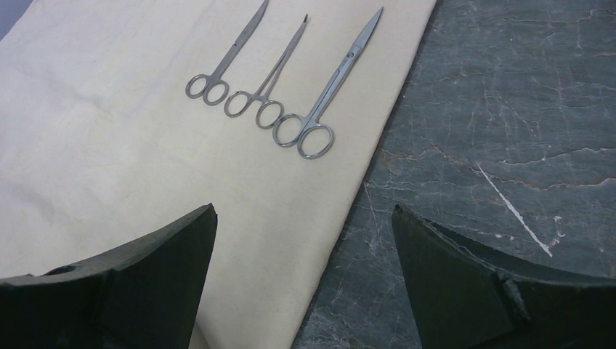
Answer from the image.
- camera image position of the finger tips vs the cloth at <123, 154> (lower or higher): lower
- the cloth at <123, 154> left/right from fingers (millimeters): 181 to the left
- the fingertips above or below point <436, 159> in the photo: below
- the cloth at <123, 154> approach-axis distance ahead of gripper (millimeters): 130
